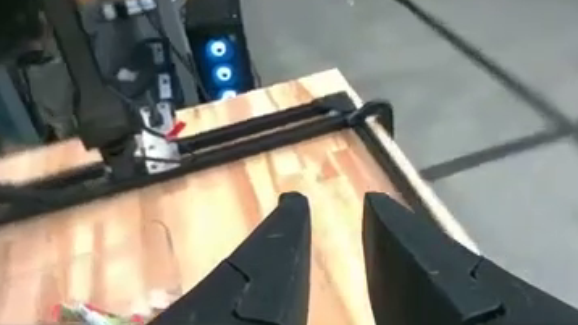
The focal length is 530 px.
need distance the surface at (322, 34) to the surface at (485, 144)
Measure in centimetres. 126.4 cm
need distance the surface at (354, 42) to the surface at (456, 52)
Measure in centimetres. 54.7 cm
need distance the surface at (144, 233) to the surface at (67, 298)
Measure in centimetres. 12.6 cm
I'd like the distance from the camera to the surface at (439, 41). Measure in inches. 108.4 in
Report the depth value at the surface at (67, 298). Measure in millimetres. 674 mm
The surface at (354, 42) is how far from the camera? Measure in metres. 2.859 m
